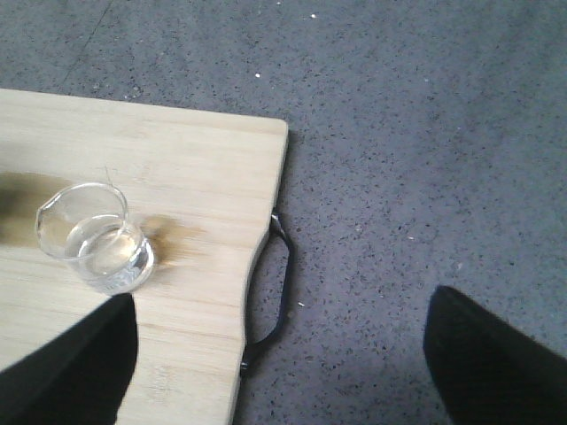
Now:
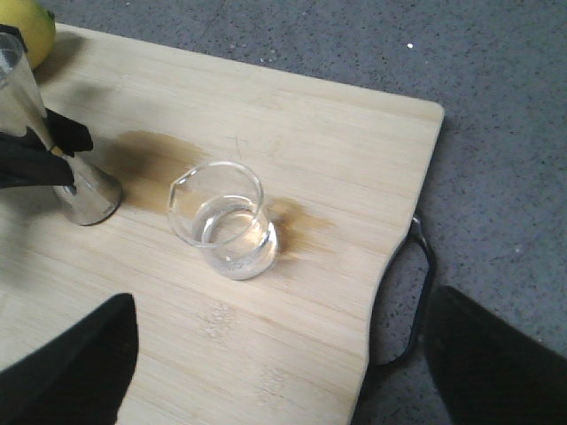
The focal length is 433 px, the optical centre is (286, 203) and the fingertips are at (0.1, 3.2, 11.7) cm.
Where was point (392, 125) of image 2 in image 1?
[247, 141]
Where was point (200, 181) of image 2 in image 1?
[67, 205]
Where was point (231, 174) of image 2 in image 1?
[96, 195]
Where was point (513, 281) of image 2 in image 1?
[357, 254]
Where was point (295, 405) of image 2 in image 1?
[183, 394]
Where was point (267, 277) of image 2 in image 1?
[146, 287]
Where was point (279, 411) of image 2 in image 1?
[169, 403]
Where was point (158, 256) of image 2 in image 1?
[35, 288]
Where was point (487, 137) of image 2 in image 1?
[326, 144]
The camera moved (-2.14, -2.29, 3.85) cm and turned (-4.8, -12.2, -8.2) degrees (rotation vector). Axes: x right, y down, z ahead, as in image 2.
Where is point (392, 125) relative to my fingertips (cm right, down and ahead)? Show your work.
In image 1: (247, 141)
Lens distortion: small
Without the rotation = (247, 141) rotated by (4.8, 12.2, 8.2) degrees = (352, 105)
Disparity in x = 352 - 392 = -40 px
Pixels from centre = 352 - 286 = 66 px
Depth = (focal length * move right - pixels from centre * move ahead) / disparity = (433 * (-2.14) - 66 * 3.85) / (-40) = (-926.62 - 254.1) / (-40) = -1180.72 / (-40) = 29.5 cm
Right of the camera = (x - centre x) * depth / focal length = (392 - 286) * 29.5 / 433 = 7.2 cm
Down from the camera = (y - centre y) * depth / focal length = (125 - 203) * 29.5 / 433 = -5.3 cm
Offset = (right, down, depth) - fingertips = (7.2, -5.3, 29.5) - (0.1, 3.2, 11.7) = (7.1, -8.5, 17.8) cm
If I closed now, would that point be between the fingertips? no
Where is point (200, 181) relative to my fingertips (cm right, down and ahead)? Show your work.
In image 1: (67, 205)
Lens distortion: small
Without the rotation = (67, 205) rotated by (4.8, 12.2, 8.2) degrees = (176, 147)
Disparity in y = 147 - 181 = -34 px
Pixels from centre = 147 - 203 = -56 px
Depth = (focal length * move down - pixels from centre * move ahead) / disparity = (433 * (-2.29) - (-56) * 3.85) / (-34) = (-991.57 - (-215.6)) / (-34) = -775.97 / (-34) = 22.8 cm
Right of the camera = (x - centre x) * depth / focal length = (200 - 286) * 22.8 / 433 = -4.5 cm
Down from the camera = (y - centre y) * depth / focal length = (181 - 203) * 22.8 / 433 = -1.2 cm
Offset = (right, down, depth) - fingertips = (-4.5, -1.2, 22.8) - (0.1, 3.2, 11.7) = (-4.6, -4.4, 11.1) cm
If I closed now, would that point be between the fingertips? no
